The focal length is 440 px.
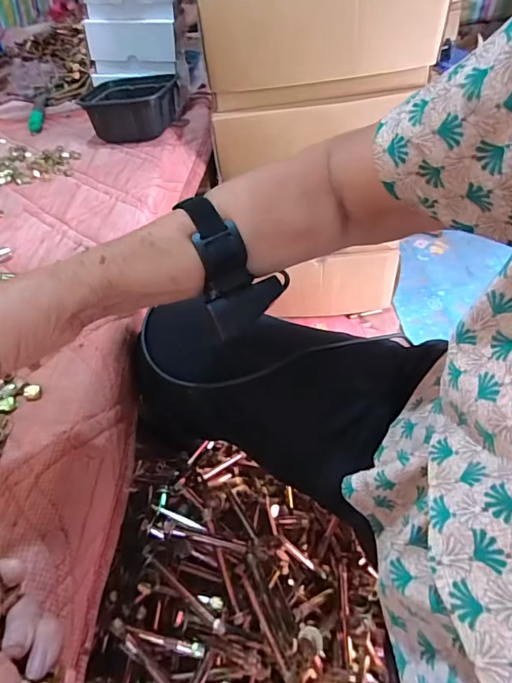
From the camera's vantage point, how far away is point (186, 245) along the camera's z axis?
1.032 feet

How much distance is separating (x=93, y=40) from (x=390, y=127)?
738 mm

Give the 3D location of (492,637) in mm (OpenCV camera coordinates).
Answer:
(114, 141, 251)

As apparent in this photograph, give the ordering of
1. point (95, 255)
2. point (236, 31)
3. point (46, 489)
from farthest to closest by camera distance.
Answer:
point (236, 31) > point (46, 489) > point (95, 255)

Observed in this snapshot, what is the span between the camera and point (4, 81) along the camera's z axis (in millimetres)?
1049

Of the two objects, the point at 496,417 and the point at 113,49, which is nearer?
the point at 496,417

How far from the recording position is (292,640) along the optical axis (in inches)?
20.24

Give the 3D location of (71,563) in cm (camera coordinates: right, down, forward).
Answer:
(-14.2, 16.4, 35.0)

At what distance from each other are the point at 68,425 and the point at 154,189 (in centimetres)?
41.6

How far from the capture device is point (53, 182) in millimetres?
668

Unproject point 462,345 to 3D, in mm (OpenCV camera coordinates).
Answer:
(132, -1, 302)

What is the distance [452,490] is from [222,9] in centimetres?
70.2

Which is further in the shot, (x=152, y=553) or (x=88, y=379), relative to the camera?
(x=152, y=553)

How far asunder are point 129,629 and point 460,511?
14.37 inches

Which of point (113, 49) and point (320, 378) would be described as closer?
point (320, 378)

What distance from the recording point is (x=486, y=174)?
9.66 inches

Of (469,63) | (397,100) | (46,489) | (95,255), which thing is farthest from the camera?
(397,100)

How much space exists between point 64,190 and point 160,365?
15.43 inches

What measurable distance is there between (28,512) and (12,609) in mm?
101

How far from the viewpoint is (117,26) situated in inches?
28.38

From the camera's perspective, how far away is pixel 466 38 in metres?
2.09

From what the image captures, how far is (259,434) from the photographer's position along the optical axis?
0.48m

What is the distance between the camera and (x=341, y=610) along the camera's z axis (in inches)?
23.90
